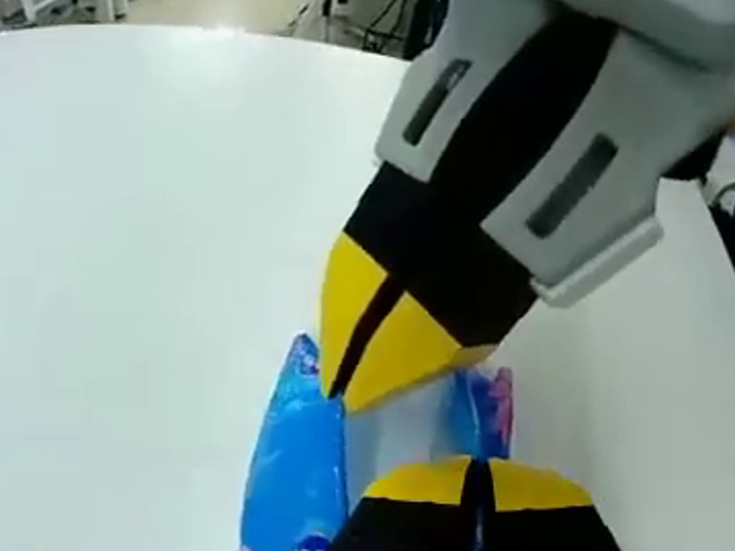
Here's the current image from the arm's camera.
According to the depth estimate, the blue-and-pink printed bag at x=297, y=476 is 11.8 cm from the camera.
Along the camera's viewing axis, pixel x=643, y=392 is 20.5 cm out.
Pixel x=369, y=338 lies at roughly 11.8 cm from the camera.
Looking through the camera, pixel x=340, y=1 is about 191.3 cm away.
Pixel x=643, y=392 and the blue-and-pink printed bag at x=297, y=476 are 19.8 cm apart.
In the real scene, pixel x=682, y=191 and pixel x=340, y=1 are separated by 210.6 cm, point to point.
